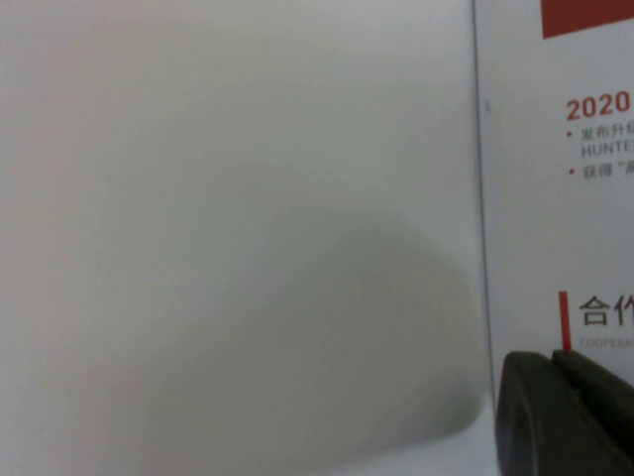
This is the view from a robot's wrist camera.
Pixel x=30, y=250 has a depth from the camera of 0.10 meters.
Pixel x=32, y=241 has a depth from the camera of 0.10 meters.
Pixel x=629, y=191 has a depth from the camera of 0.12 meters.
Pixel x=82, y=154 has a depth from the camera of 0.11 meters.
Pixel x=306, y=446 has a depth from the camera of 0.12 meters.
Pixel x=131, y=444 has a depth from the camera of 0.10 meters.
